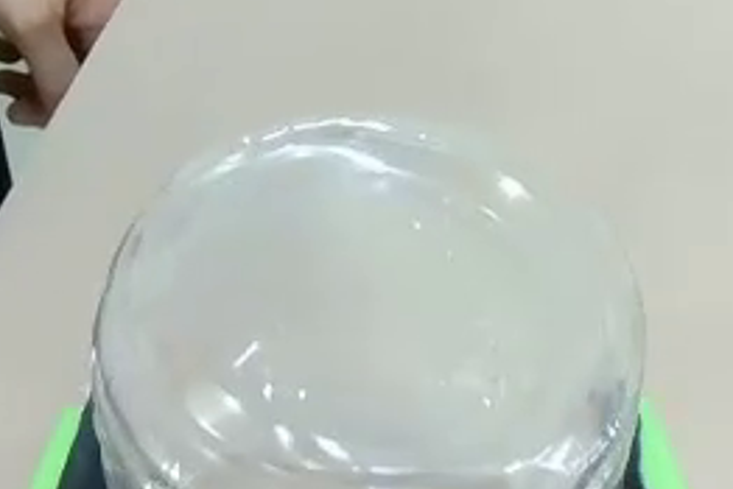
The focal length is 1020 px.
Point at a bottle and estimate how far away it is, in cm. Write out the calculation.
Location: (370, 350)
Opposite edges: (105, 452), (631, 443)
Size in the image = √((631 - 105)² + (452 - 443)²) = 526 px
Actual size ≈ 5.7 cm
Distance from the camera = focal length × actual size / size in the image = 1020 × 5.7 / 526 = 11.1 cm
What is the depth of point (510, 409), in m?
0.103
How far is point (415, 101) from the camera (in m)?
0.274
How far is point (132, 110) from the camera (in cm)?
27.3
